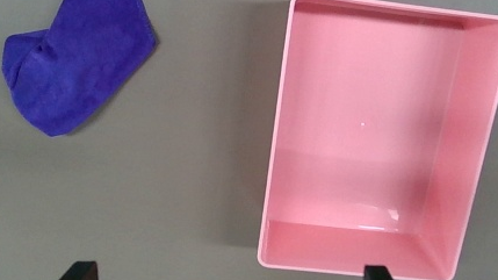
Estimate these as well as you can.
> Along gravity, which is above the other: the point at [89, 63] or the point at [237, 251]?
It's the point at [89, 63].
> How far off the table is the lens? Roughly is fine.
It's 572 mm up.
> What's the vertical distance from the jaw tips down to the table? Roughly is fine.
The tips are 428 mm up.
